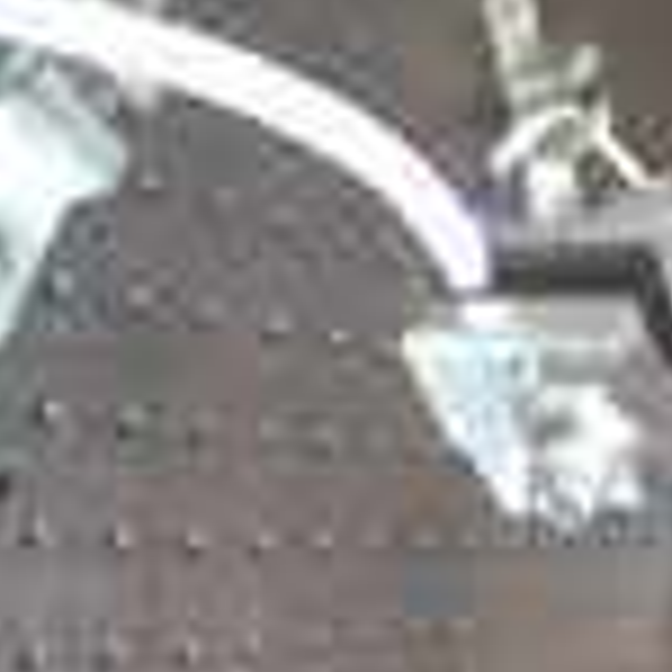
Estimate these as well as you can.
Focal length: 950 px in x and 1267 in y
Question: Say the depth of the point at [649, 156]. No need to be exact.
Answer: 45 centimetres

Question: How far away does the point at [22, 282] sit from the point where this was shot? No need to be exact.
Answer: 23 centimetres

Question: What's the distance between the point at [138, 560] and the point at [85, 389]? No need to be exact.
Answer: 4 centimetres

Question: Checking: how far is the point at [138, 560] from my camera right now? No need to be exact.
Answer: 26 centimetres

